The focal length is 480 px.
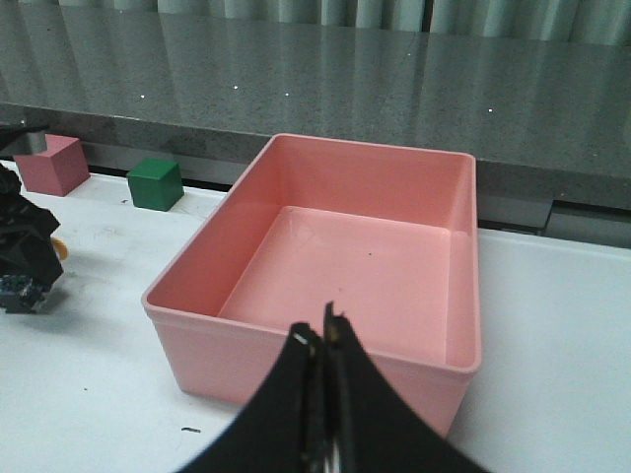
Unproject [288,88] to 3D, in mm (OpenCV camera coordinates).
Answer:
(-38, -215, 763)

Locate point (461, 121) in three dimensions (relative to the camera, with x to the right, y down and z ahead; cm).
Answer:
(20.3, -14.0, 66.1)

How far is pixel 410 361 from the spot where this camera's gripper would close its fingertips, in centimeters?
21.0

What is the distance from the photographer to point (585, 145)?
0.601 m

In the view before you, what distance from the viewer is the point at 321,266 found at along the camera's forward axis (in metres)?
0.542

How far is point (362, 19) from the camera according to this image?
1.118 meters

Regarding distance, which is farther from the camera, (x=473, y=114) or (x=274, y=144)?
(x=473, y=114)

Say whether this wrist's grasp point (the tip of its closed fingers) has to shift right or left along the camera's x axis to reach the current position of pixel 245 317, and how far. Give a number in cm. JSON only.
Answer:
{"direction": "left", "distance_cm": 6.9}

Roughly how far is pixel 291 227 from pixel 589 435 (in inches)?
14.41

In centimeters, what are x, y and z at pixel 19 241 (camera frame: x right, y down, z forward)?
(-25.0, 1.4, 41.8)

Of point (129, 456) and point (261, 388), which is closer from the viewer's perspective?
point (261, 388)

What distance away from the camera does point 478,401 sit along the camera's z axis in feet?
1.327

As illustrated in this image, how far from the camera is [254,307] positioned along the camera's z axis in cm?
48.8

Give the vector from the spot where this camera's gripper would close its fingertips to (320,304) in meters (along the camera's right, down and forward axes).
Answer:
(0.006, 0.049, 0.374)

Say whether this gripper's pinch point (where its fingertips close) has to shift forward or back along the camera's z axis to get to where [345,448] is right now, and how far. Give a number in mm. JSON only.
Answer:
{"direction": "back", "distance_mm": 49}

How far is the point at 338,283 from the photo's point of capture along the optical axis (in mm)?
519

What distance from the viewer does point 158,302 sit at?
0.373 m

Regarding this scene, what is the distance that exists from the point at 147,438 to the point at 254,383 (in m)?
0.093

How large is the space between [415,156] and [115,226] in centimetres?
37.7

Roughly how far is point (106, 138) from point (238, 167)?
0.630 feet

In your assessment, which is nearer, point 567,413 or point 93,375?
point 567,413

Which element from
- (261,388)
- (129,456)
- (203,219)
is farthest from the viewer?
(203,219)

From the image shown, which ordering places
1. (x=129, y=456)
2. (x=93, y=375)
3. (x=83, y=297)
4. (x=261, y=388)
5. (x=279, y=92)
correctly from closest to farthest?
(x=261, y=388) < (x=129, y=456) < (x=93, y=375) < (x=83, y=297) < (x=279, y=92)

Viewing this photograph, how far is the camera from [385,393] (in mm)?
81

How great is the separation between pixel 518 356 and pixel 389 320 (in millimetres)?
118

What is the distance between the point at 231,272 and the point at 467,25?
2.858 ft

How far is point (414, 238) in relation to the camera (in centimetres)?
58.6
